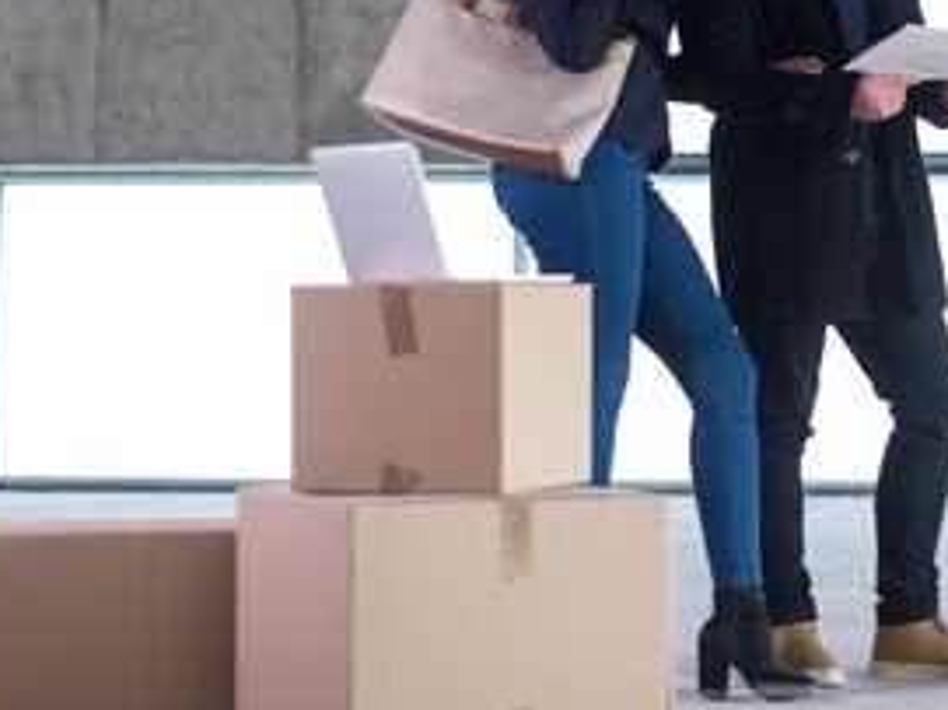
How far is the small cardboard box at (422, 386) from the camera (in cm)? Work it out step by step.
Edge pixels: (289, 386), (592, 386)
Real span ≈ 36.4 cm
Apparent span = 592 - 289 = 303 px
Focal length ≈ 2740 px
Depth = focal length × real span / apparent span = 2740 × 36.4 / 303 = 329.2 cm
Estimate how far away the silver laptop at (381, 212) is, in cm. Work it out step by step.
Edge pixels: (361, 144), (398, 283)
Real span ≈ 17.8 cm
Apparent span = √((398 - 361)² + (283 - 144)²) = 144 px
Depth = focal length × real span / apparent span = 2740 × 17.8 / 144 = 338.7 cm
